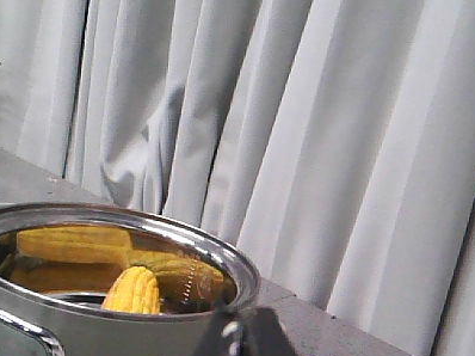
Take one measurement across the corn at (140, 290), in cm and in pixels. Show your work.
True size ≈ 4.4 cm
Endpoints: (110, 290), (158, 290)
Apparent size = 158 - 110 = 48 px
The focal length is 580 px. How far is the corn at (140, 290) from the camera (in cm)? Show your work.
Distance from the camera = focal length · true size / apparent size = 580 · 4.4 / 48 = 53.2 cm
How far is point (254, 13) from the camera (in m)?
0.94
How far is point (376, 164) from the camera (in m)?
0.78
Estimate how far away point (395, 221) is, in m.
0.74
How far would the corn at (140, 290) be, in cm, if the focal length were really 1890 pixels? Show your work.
Distance from the camera = focal length · true size / apparent size = 1890 · 4.4 / 48 = 173.2 cm
